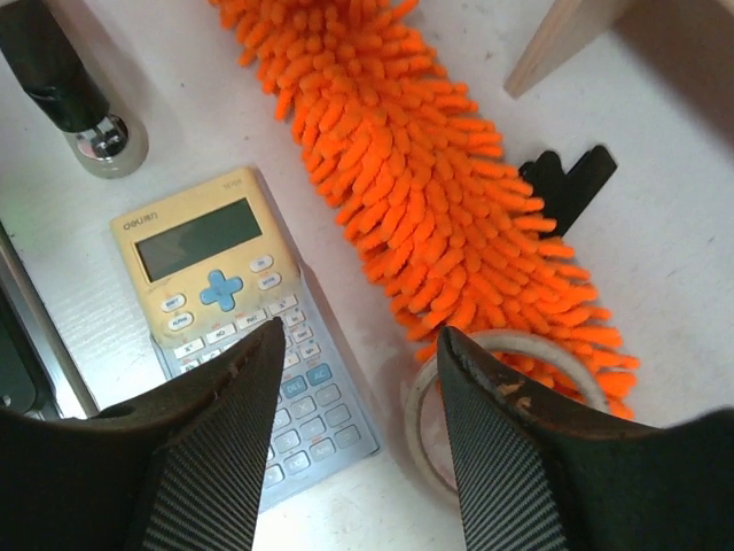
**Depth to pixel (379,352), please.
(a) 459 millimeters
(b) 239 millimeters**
b

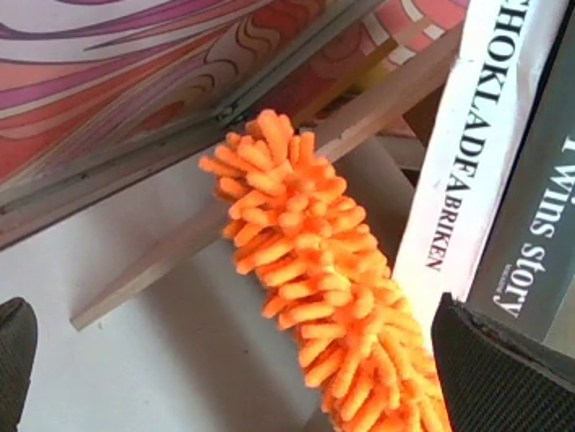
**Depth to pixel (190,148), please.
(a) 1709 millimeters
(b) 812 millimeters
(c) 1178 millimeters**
b

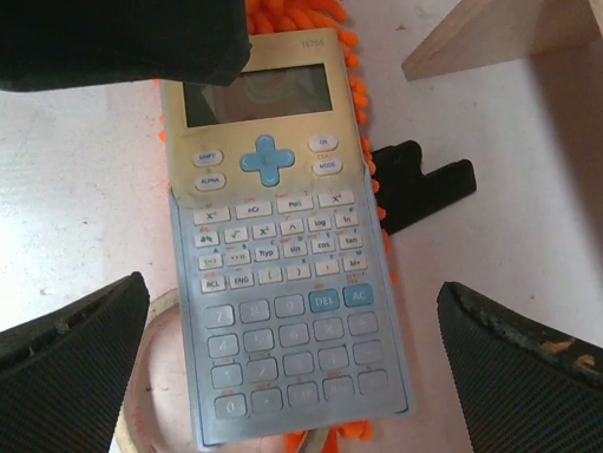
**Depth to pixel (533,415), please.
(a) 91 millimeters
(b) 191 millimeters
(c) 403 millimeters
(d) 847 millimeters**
a

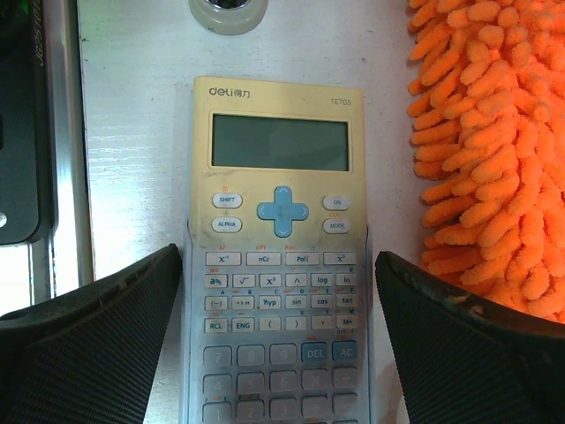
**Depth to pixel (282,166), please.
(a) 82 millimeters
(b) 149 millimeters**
b

